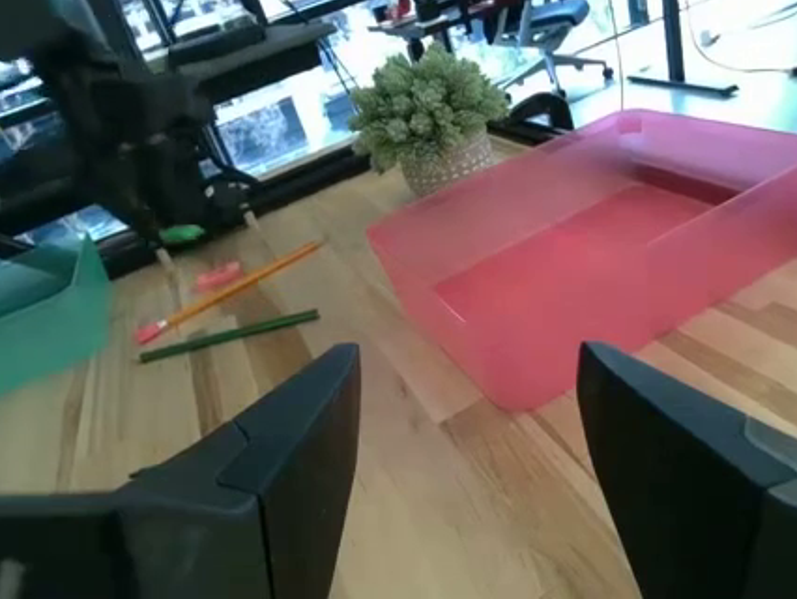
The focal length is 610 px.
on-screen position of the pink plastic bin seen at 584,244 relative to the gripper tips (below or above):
above
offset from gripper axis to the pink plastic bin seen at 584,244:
12cm to the right, then 10cm down
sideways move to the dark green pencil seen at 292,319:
11cm to the left
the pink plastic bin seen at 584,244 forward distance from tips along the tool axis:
35cm
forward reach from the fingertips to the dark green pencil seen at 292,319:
35cm
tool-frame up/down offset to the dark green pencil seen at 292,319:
16cm down
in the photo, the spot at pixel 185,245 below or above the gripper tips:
above
